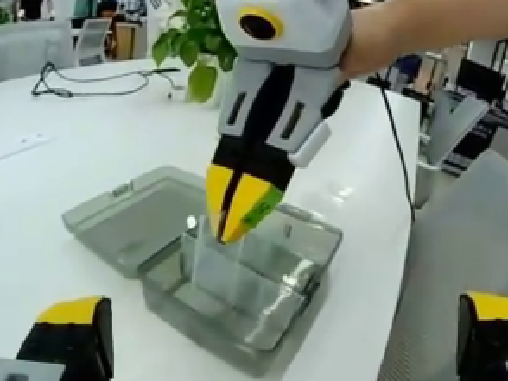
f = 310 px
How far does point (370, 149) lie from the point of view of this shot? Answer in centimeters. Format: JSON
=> {"value_cm": 66.3}
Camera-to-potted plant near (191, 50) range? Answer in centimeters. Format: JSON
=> {"value_cm": 64.8}
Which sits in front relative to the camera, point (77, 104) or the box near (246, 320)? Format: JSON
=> {"value": "box near (246, 320)"}
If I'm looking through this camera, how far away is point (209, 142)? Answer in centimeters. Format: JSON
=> {"value_cm": 55.4}
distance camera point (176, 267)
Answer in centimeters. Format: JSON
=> {"value_cm": 26.2}
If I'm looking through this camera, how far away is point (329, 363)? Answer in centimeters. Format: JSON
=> {"value_cm": 21.3}
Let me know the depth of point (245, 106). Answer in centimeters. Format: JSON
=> {"value_cm": 20.6}
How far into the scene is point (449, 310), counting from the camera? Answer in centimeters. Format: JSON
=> {"value_cm": 22.7}
